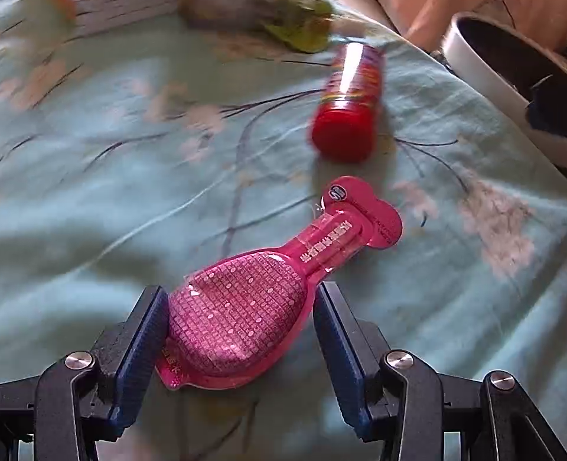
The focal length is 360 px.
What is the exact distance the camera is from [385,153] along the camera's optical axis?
0.198m

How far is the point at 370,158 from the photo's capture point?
0.194 metres

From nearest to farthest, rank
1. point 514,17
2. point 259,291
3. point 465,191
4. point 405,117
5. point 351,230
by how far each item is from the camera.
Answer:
point 259,291 < point 351,230 < point 465,191 < point 405,117 < point 514,17

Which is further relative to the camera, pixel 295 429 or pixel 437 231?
pixel 437 231

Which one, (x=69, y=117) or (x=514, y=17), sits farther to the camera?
(x=514, y=17)

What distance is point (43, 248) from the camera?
0.433 feet

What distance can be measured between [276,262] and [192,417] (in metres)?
0.062

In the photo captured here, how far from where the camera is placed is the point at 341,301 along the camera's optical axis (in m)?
0.103

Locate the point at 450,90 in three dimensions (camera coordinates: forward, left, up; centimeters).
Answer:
(23.6, -12.7, 9.9)

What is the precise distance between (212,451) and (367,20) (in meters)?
0.320

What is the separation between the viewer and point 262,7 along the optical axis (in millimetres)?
230

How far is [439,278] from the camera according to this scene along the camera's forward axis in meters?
0.160

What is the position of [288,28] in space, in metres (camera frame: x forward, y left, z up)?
(0.240, -0.007, 0.148)

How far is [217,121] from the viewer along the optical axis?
18.9 centimetres

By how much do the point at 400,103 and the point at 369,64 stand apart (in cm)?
3.9

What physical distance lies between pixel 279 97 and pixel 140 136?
0.086m

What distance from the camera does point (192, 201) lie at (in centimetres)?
15.9

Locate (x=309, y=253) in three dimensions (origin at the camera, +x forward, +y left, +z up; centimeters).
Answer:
(13.1, -0.9, -0.8)

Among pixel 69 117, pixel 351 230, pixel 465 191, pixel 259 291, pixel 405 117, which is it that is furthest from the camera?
pixel 405 117

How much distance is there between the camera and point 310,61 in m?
0.235

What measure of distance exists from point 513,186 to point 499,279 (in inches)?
3.02

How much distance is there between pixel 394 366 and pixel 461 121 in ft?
0.672

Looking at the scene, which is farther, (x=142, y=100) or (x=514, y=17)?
(x=514, y=17)
